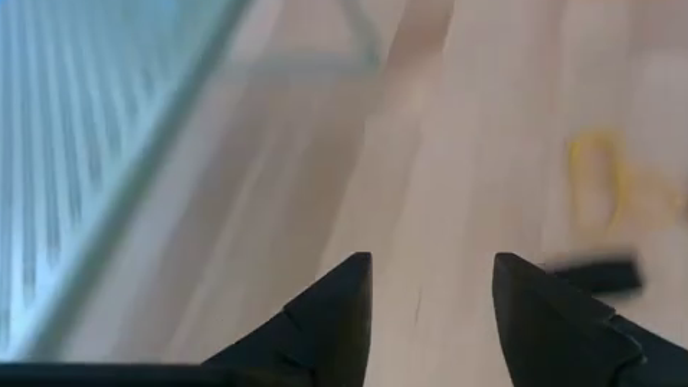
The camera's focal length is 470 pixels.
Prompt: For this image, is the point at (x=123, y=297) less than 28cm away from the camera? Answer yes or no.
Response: no

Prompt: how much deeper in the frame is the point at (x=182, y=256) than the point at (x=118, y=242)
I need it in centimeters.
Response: Estimated 17.9cm.

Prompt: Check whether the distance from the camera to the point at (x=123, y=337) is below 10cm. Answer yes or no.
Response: no

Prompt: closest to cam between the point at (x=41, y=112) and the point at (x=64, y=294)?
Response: The point at (x=64, y=294) is nearer.

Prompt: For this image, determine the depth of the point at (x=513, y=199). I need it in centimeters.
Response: Approximately 29.0cm.

